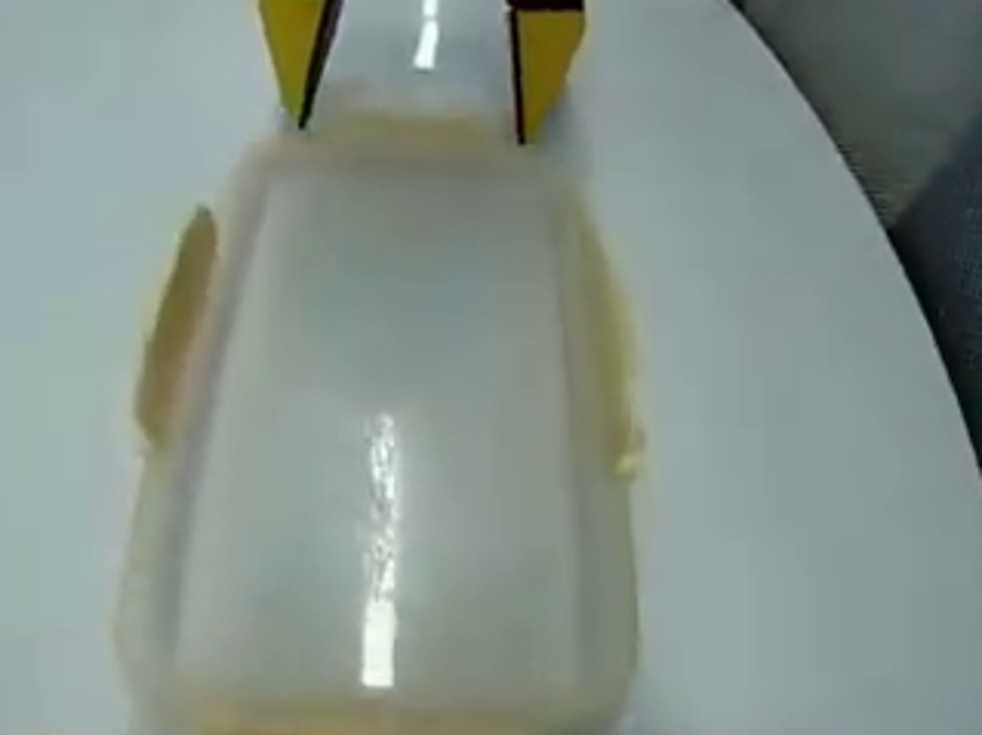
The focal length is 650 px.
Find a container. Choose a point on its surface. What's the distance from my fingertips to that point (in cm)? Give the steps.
Where the fingertips would meet: at (409, 702), depth ≈ 12.4 cm
Container: at (377, 579), depth ≈ 13.8 cm
Ahead = object depth - fingertip depth = 13.8 - 12.4 = 1.4 cm
Right of the fingertips ≈ -0.7 cm
Down from the fingertips ≈ -2.3 cm
Straight-line distance = √(ahead² + right² + down²) = √(1.4² + (-0.7)² + (-2.3)²) = 2.8 cm
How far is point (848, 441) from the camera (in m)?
0.159
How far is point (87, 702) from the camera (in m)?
0.124
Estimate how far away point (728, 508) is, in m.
0.149
